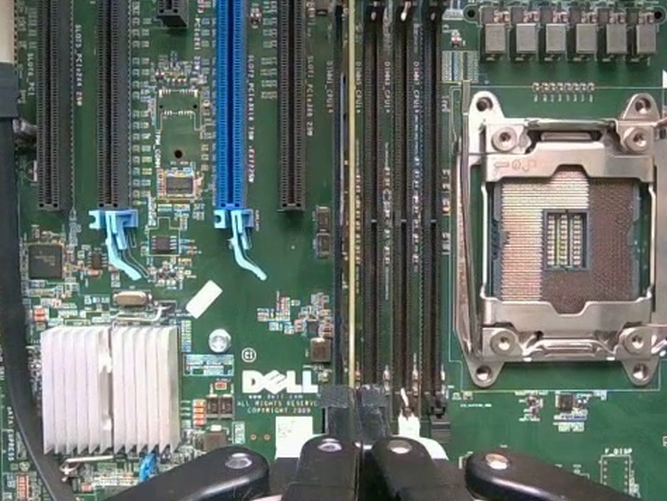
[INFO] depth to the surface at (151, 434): 7 inches
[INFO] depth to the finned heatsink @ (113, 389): 7 inches
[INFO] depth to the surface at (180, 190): 8 inches
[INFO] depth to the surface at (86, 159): 7 inches
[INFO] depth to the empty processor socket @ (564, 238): 8 inches
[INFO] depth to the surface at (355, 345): 8 inches
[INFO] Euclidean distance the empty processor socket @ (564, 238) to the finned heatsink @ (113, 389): 6 inches
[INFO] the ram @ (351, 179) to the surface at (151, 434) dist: 4 inches
